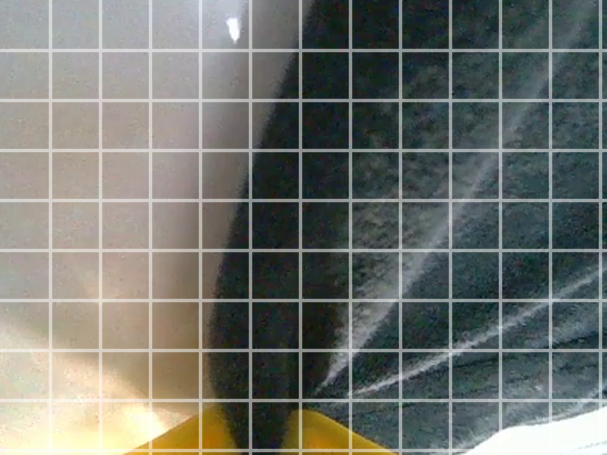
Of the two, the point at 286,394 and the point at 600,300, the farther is the point at 600,300.
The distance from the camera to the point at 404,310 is 0.104 metres.
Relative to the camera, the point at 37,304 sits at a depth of 0.066 metres.
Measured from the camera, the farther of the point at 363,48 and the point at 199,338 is the point at 199,338.
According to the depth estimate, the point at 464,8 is 0.063 metres from the camera.
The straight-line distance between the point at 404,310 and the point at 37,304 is 0.061 metres.
